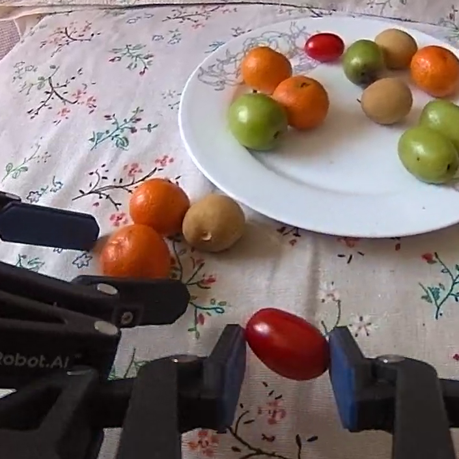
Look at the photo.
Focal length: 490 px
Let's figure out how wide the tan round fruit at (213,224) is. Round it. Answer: about 3 centimetres
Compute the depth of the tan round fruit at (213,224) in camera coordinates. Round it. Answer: about 21 centimetres
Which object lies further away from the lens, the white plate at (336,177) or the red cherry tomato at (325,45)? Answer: the red cherry tomato
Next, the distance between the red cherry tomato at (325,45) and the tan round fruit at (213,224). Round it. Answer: about 16 centimetres
